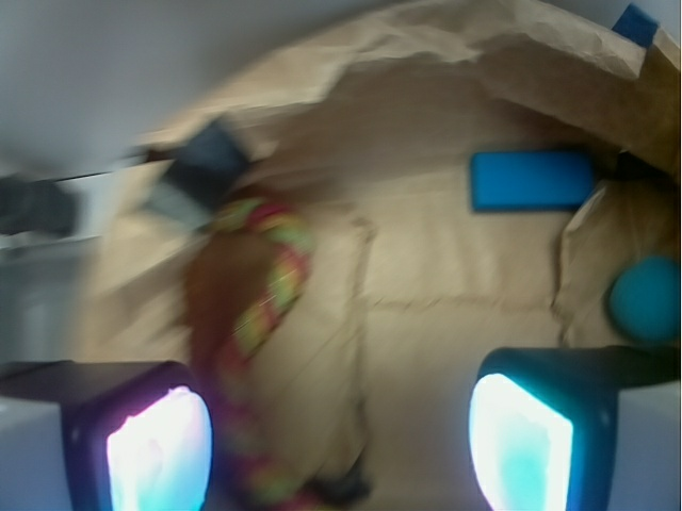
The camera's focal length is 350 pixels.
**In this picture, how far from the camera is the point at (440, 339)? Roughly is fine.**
About 0.18 m

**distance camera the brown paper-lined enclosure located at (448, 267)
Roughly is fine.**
About 0.19 m

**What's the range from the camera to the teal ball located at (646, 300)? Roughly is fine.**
About 0.15 m

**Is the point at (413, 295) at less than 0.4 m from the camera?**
Yes

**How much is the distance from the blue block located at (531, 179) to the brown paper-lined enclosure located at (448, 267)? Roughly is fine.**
About 0.06 m

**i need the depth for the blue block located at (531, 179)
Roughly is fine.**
About 0.18 m

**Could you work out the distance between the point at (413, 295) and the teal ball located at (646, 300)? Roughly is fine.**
About 0.11 m

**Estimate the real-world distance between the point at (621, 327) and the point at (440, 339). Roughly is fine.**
About 0.09 m

